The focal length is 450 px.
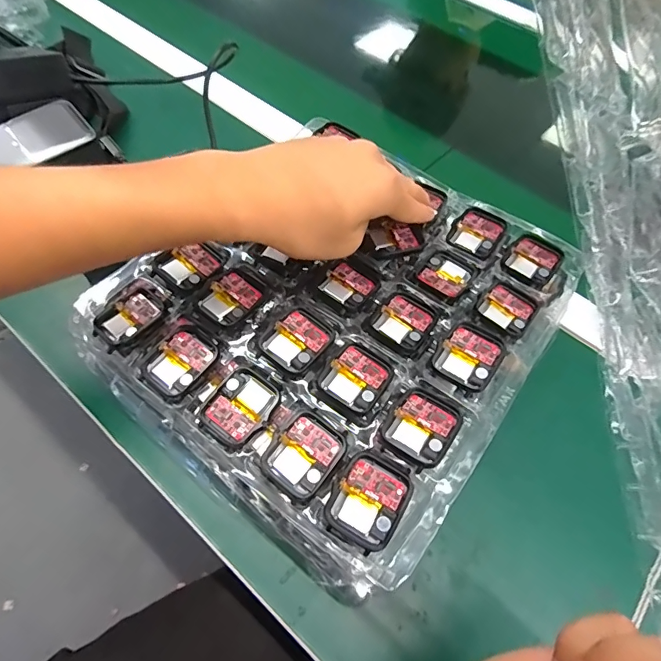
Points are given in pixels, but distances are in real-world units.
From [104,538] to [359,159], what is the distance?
2.963ft

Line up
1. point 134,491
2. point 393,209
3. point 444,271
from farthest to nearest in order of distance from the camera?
point 134,491 → point 444,271 → point 393,209

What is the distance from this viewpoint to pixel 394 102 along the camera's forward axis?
3.736 feet

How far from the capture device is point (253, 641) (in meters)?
0.323

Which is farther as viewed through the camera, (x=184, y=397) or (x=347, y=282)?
(x=347, y=282)

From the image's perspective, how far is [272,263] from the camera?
31.7 centimetres

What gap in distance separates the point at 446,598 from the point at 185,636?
203mm

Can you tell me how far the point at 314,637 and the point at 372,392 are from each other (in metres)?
0.143

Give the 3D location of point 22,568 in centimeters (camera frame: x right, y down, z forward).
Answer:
(-58.3, 45.1, 84.7)

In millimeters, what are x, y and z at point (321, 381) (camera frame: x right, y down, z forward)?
(-5, 31, 269)

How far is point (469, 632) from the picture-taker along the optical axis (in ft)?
0.838

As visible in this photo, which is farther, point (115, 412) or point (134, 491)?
point (134, 491)

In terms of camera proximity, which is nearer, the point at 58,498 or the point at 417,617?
the point at 417,617

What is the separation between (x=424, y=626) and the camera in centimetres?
25.9

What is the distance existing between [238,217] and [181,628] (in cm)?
31.0

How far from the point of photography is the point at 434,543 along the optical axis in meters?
0.281

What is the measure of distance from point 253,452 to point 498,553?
16.6 centimetres

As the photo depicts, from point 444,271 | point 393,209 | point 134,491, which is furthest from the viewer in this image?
point 134,491

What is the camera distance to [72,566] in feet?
2.765

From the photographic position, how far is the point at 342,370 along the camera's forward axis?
10.80 inches

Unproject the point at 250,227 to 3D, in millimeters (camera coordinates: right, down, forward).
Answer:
(-45, -59, 254)

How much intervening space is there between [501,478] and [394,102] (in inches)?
42.53

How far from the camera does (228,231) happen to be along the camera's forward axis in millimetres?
251
